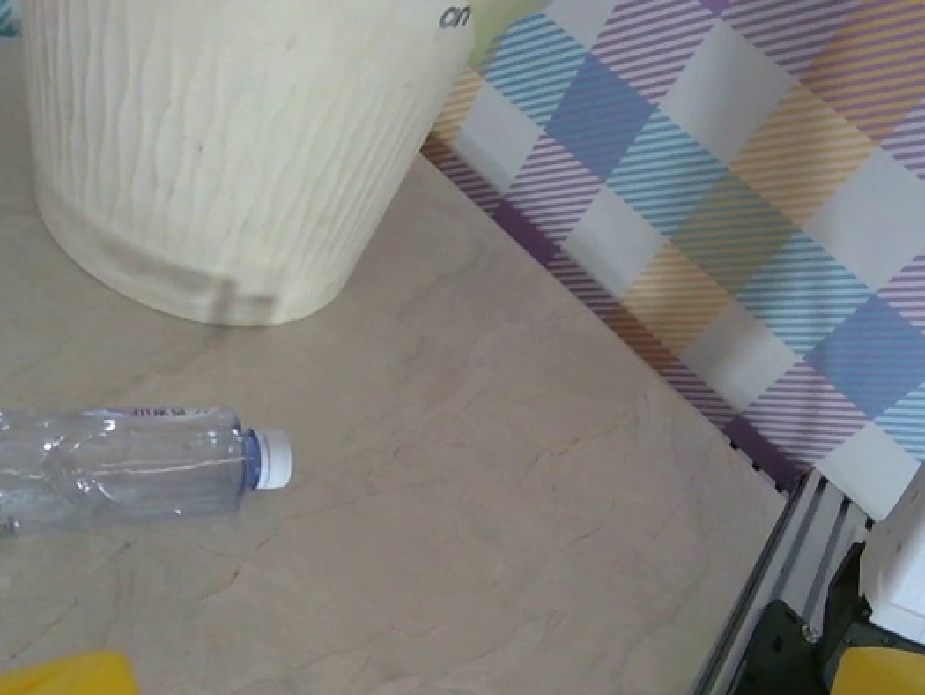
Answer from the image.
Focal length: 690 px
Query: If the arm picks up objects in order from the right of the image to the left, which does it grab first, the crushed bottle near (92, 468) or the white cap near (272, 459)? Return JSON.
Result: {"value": "the white cap"}
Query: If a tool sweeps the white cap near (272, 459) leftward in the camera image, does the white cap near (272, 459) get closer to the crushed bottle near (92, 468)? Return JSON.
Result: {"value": "yes"}
